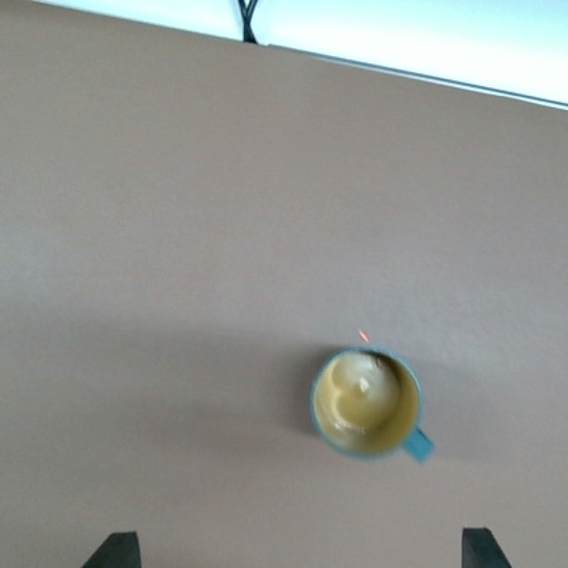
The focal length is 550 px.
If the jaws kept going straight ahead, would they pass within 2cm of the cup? No.
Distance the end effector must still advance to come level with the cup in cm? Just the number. 32.6
